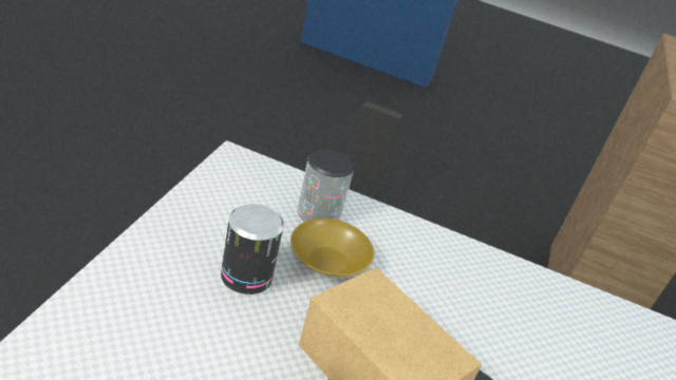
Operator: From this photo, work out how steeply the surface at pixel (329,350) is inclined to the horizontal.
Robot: 90°
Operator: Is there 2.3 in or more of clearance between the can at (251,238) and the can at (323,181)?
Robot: yes
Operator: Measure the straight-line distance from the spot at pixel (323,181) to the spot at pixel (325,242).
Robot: 3.8 in
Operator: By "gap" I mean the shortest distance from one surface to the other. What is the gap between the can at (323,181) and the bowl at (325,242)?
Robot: 0.4 in
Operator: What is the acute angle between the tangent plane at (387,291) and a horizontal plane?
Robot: 0°
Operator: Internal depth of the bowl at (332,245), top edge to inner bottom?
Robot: 1.2 in
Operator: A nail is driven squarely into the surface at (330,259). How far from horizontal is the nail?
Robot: 90°
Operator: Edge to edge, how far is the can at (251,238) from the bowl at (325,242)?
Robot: 1.3 in
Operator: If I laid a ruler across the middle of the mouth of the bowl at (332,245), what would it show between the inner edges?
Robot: 4.8 in
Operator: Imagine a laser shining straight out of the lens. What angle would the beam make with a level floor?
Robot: 35°
